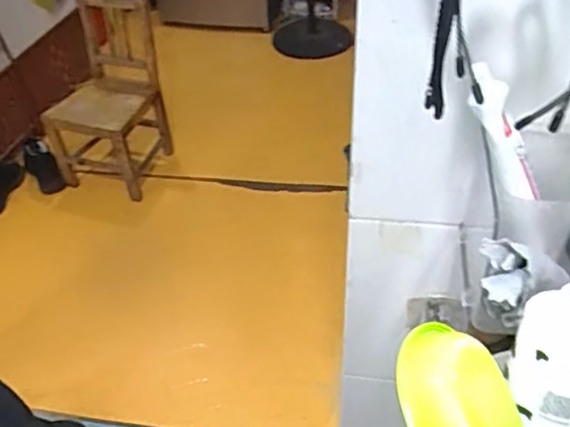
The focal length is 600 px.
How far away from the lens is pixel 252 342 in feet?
5.589

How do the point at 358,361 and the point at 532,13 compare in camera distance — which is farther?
the point at 358,361

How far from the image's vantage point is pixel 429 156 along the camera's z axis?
586 mm

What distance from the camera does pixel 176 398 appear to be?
153.7 centimetres

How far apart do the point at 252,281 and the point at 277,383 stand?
430 mm

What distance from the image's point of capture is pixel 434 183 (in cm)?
60.3

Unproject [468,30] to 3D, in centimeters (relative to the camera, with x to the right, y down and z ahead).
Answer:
(15.2, -15.2, 49.8)

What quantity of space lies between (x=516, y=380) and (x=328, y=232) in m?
1.468

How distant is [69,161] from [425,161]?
176.3cm

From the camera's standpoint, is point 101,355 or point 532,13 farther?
point 101,355

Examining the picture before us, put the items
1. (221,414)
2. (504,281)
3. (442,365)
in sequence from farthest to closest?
(221,414)
(504,281)
(442,365)

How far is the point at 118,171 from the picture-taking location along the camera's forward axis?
216.7 cm

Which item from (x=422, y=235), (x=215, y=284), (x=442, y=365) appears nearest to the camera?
(x=442, y=365)

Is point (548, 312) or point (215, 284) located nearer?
point (548, 312)

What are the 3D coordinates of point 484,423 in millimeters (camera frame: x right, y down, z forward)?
(132, 139, 398)

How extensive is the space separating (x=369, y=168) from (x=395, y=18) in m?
0.156

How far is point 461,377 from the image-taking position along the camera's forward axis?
1.307 feet

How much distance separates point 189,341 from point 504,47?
1.428 m

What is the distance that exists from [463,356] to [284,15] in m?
2.608

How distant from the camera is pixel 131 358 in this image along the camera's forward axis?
188.8cm

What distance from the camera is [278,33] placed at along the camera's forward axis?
8.875ft

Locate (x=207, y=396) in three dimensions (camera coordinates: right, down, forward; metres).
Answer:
(-0.196, 0.463, 1.522)

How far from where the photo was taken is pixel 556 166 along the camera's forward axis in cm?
55.5
